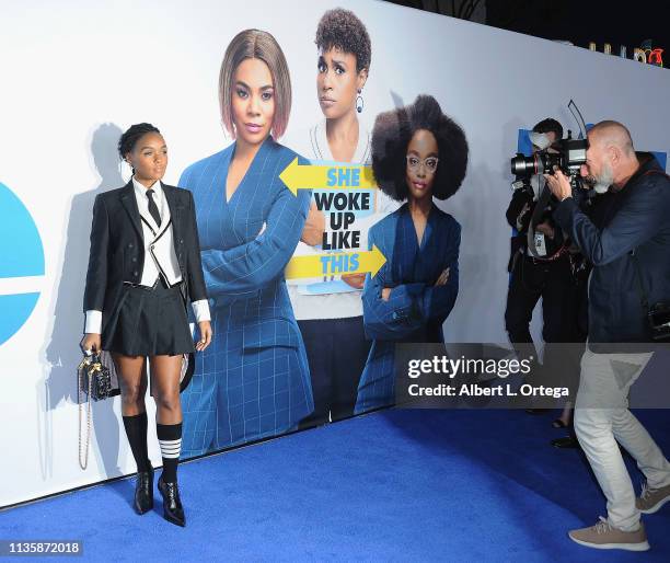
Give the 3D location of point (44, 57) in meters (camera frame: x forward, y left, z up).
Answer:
(3.20, 1.21, 0.93)

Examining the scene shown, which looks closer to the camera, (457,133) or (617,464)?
(617,464)

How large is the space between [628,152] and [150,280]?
1945mm

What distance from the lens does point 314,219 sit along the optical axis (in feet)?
14.3

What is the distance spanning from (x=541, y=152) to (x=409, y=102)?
159cm

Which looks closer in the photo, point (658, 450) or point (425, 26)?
point (658, 450)

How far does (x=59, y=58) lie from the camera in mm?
3236

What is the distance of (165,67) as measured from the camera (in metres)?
3.57

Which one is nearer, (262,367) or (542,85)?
(262,367)

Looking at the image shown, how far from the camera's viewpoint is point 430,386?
5.09m

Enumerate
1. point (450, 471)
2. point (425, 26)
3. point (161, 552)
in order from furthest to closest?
point (425, 26) > point (450, 471) > point (161, 552)

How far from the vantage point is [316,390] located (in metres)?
4.47

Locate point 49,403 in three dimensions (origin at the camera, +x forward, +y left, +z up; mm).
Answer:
(3361, 1248, -534)

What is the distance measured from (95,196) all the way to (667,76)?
17.6 feet

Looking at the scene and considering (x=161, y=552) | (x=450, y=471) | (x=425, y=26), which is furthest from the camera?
(x=425, y=26)

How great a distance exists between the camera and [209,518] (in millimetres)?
3211

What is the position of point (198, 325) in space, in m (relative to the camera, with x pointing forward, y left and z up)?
(3.52, 0.63, -0.20)

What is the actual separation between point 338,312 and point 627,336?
196cm

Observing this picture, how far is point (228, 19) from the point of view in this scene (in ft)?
12.5

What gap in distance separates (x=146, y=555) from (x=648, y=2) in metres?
7.94

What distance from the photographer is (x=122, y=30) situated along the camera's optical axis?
3.41m

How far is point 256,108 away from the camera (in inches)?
156

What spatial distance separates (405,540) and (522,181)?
1.91m
